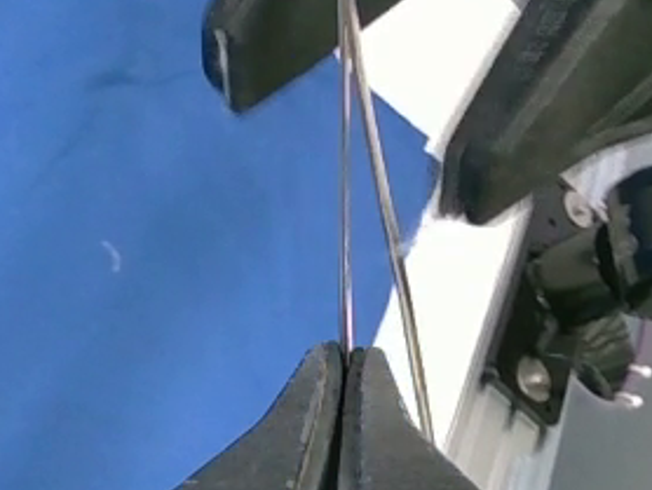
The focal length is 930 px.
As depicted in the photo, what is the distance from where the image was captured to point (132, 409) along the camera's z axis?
42.3 centimetres

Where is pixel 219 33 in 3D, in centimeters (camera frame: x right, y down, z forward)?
(-1.5, -3.0, 13.2)

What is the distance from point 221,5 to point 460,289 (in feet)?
1.57

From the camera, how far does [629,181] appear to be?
564mm

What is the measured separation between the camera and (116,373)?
1.391 ft

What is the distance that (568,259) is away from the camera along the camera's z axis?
61.4cm

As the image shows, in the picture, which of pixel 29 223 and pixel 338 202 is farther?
pixel 338 202

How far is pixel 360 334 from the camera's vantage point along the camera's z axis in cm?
52.4

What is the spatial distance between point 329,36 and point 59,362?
0.30 metres

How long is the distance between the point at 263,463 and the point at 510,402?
1.689 ft

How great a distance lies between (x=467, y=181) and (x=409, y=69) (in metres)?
0.53

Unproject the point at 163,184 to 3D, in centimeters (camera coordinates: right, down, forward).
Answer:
(-8.2, -3.1, 47.4)

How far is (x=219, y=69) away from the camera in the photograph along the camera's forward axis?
136 mm

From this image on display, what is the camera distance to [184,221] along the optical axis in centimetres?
47.4

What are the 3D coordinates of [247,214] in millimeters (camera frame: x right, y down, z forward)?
(-42, -16, 500)

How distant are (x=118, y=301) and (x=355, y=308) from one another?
0.15 m

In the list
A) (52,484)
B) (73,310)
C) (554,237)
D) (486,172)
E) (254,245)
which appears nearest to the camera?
(486,172)

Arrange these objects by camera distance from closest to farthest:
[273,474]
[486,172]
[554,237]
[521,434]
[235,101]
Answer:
[273,474] → [486,172] → [235,101] → [521,434] → [554,237]

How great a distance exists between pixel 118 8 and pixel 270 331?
189 millimetres

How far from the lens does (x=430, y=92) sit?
0.64m

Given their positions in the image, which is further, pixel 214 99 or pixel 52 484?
pixel 214 99

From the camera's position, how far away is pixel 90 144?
457 mm
